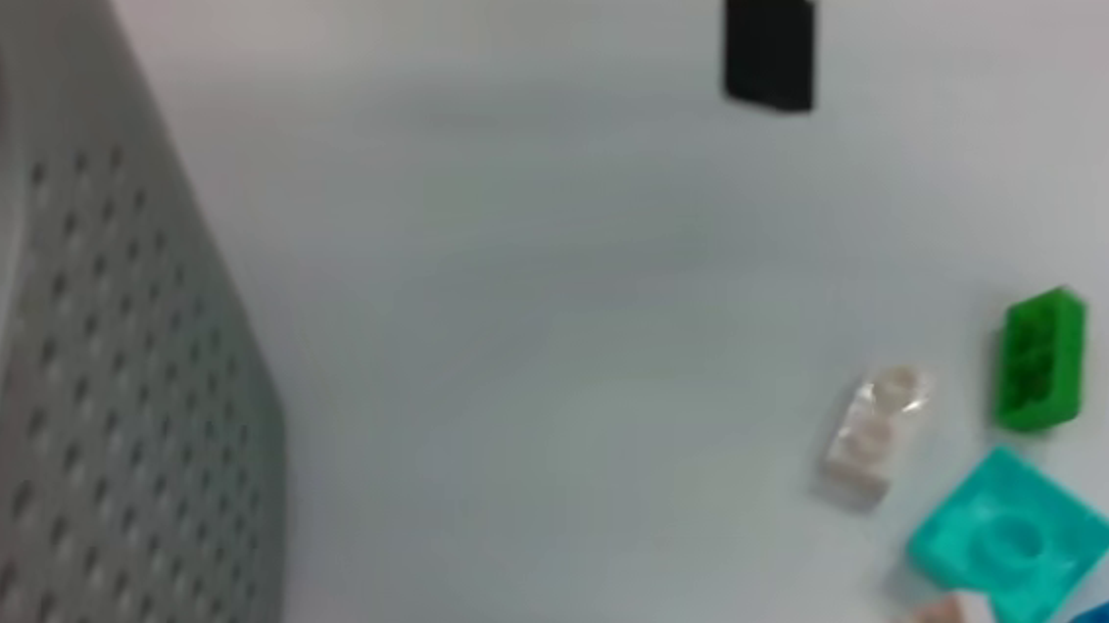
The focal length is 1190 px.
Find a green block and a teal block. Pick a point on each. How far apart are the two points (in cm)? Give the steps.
Green block: pixel (1039, 357), depth ≈ 27.4 cm
Teal block: pixel (1013, 539), depth ≈ 25.7 cm
Gap across the image ≈ 4.2 cm
Depth gap = 27.4 − 25.7 = 1.7 cm
Distance = √(gap across the image² + depth gap²) = √(4.2² + 1.7²) = 4.5 cm
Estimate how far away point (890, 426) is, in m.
0.270
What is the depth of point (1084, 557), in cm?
25.4
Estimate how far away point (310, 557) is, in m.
0.273
